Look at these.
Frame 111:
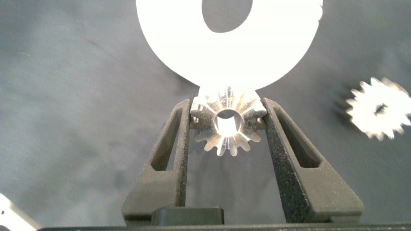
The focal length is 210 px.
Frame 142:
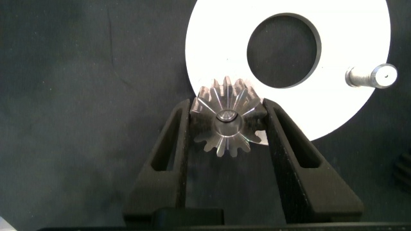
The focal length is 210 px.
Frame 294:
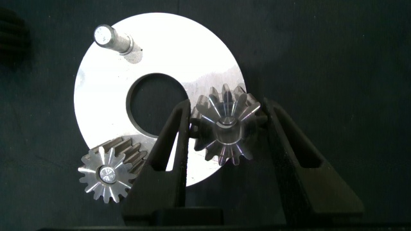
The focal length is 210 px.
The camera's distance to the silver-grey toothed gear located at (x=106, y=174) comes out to 14cm.
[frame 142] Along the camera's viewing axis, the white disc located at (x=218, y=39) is 14cm out.
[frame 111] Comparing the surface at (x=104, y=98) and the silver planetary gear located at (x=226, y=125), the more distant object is the surface at (x=104, y=98).
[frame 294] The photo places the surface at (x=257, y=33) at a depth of 16cm.
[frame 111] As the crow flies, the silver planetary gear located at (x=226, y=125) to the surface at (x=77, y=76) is 16cm.
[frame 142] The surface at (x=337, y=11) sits 13cm from the camera.
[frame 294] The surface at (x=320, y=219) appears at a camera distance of 6cm.
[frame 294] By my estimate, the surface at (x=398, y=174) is 16cm from the camera.
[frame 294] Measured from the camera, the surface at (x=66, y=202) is 19cm away.
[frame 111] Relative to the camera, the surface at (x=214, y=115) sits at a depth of 11cm.
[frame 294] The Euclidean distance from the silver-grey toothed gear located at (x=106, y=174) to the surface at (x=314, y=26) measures 18cm.
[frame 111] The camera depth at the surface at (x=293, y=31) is 17cm.
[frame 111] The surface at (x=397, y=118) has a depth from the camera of 16cm.
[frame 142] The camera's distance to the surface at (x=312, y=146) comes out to 8cm.
